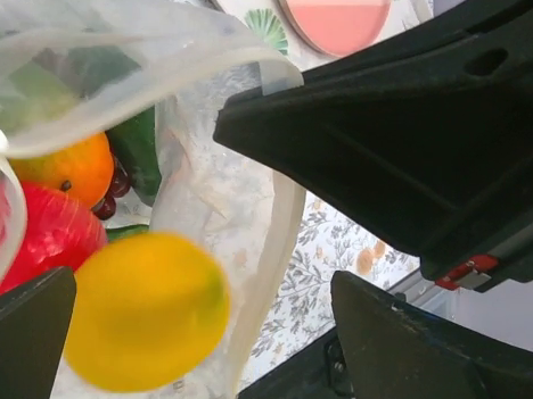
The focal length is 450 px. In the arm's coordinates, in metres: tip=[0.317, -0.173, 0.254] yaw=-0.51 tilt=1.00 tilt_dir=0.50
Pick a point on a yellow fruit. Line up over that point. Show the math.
Yellow fruit: at (146, 312)
Where the gripper would land: (137, 262)
Error right in the image ≈ 0.000 m
Error up in the image ≈ -0.019 m
Image right, in the arm's axes = (cos(yaw), sin(yaw)) = (cos(-0.51), sin(-0.51)) = (0.873, -0.488)
Image up, in the arm's axes = (-sin(yaw), cos(yaw)) = (0.488, 0.873)
Move = error right * image right + error up * image up = 0.000 * (0.873, -0.488) + (-0.019) * (0.488, 0.873) = (-0.009, -0.017) m
Goal = tip + move = (0.317, -0.173) + (-0.009, -0.017) = (0.308, -0.190) m
Distance to move = sqrt((-0.009)^2 + (-0.017)^2) = 0.019 m
Already lined up (within 0.02 m)? 0.019 < 0.02, so yes
